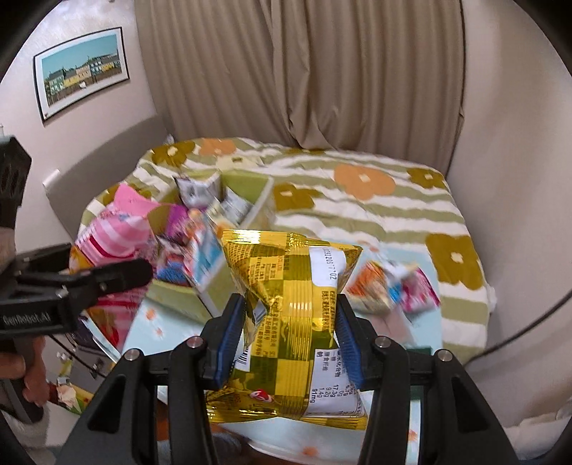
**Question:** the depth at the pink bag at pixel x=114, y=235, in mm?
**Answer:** Around 101 millimeters.

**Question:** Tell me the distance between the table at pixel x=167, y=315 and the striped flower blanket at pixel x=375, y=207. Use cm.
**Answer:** Around 81 centimeters.

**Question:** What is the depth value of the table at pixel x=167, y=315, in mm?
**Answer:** I'd estimate 376 millimeters.

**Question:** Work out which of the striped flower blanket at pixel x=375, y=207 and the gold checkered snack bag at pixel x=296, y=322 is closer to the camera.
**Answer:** The nearer one is the gold checkered snack bag.

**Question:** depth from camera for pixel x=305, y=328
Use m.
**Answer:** 0.09 meters from the camera.

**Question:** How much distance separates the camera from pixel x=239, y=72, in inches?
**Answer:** About 42 inches from the camera.

